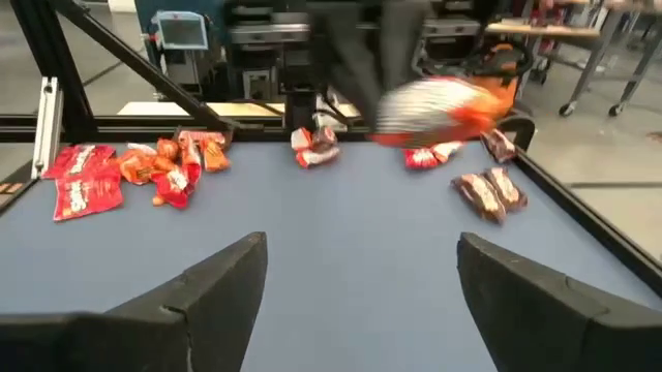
Query: As seen in the frame, on which horizontal side of the candy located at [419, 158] are the fingertips?
Result: Left
Query: Which side of the image should the brown packet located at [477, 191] move toward to become horizontally centred?
Result: Left
Query: Quick check: if the gripper pushes 7 in straight ahead, do the fingertips go beyond the brown packet? (yes/no)
Result: No
